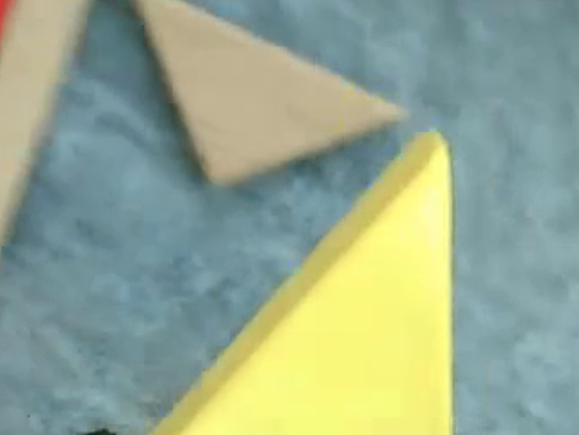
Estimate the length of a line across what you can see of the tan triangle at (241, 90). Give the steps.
True size ≈ 2.3 cm
Endpoints: (202, 172), (267, 39)
Size in pixels = √((267 - 202)² + (172 - 39)²) = 148 px
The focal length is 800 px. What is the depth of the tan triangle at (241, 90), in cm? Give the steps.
Depth = focal length × true size / size in pixels = 800 × 2.3 / 148 = 12.4 cm
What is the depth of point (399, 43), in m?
0.128
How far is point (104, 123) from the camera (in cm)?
13.4
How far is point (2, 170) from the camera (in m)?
0.129
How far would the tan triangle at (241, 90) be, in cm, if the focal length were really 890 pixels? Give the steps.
Depth = focal length × true size / size in pixels = 890 × 2.3 / 148 = 13.8 cm
